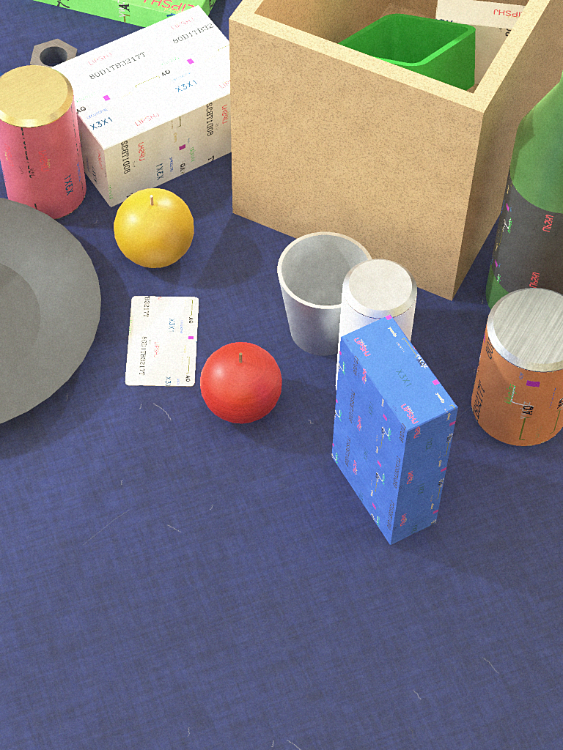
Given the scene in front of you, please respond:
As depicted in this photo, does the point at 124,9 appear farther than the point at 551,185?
Yes

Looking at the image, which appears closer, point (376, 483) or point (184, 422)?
point (376, 483)

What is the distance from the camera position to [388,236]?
4.170 ft

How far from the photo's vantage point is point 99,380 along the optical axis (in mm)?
1250

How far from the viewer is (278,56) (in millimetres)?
1169

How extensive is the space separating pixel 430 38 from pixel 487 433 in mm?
362

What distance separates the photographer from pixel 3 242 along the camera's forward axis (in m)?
1.313

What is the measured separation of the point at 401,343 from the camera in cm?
107.9

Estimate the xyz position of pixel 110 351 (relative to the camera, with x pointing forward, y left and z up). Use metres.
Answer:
(1.266, 0.135, 0.019)

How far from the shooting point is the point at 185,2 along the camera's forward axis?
4.751ft

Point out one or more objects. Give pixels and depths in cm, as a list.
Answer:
- card (162,341): 127.1 cm
- box (391,428): 106.6 cm

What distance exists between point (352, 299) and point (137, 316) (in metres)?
0.225

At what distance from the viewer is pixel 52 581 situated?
1.154 metres

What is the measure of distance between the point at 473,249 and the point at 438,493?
24.6cm

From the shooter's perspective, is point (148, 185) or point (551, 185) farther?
point (148, 185)

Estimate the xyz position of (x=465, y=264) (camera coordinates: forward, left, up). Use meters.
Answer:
(1.289, -0.147, 0.089)

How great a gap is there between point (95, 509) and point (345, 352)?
236 mm

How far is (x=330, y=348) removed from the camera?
1.256 meters
